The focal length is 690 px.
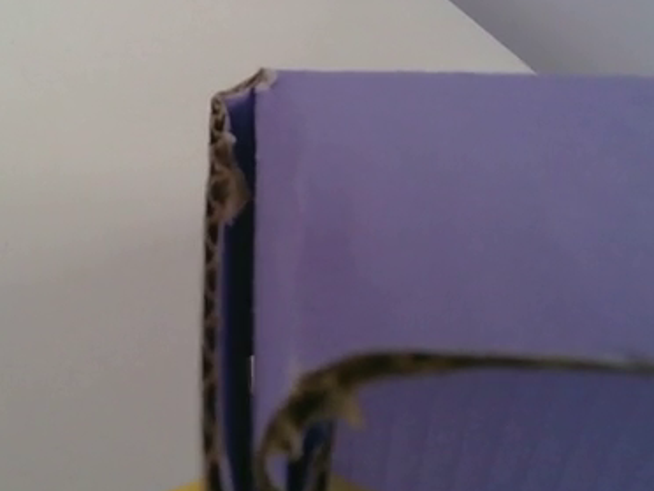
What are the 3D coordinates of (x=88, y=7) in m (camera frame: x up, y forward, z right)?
(0.134, 0.379, -0.135)

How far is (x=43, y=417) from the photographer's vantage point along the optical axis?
0.687ft

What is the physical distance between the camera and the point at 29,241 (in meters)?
0.252

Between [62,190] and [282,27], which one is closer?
[62,190]

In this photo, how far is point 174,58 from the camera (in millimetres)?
385

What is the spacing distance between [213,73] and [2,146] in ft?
0.489

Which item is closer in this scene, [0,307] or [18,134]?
[0,307]

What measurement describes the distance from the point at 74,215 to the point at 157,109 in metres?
0.094

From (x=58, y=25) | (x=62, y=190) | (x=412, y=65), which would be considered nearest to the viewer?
(x=62, y=190)

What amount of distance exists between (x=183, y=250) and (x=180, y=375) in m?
0.063

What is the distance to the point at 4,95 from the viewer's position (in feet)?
0.977

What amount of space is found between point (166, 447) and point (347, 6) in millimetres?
425

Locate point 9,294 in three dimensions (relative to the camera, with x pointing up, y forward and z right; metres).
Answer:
(-0.017, 0.233, -0.112)

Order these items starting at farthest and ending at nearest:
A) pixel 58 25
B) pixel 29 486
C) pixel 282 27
pixel 282 27 → pixel 58 25 → pixel 29 486

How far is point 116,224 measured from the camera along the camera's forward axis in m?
0.280

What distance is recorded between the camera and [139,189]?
0.988 ft

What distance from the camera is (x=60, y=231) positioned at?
0.263 meters

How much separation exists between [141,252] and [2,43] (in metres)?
0.138

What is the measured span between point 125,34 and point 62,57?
5.1cm

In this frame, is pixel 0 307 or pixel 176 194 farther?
pixel 176 194

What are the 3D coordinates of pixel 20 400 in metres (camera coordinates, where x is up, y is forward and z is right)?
(-0.049, 0.210, -0.098)

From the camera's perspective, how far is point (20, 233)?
0.252 m

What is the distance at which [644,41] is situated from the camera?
625mm
